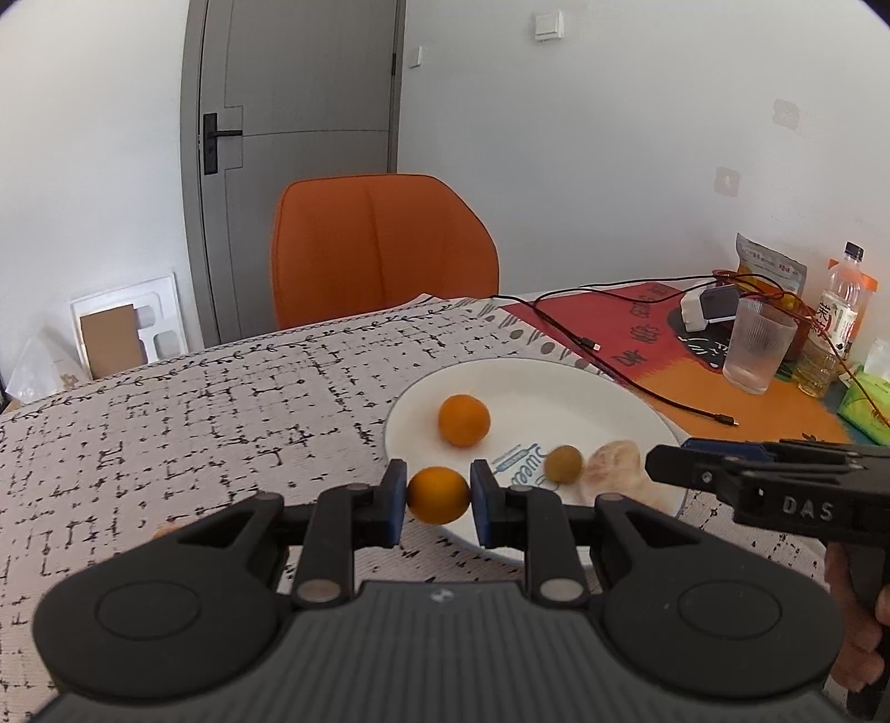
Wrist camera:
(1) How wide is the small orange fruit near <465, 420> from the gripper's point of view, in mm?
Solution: About 37 mm across.
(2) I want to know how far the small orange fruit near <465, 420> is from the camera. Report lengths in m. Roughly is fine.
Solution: Roughly 0.29 m.
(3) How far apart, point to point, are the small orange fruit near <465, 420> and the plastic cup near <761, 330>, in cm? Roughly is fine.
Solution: I get 38 cm.
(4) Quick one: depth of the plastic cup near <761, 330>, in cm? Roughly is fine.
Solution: Roughly 38 cm from the viewpoint.
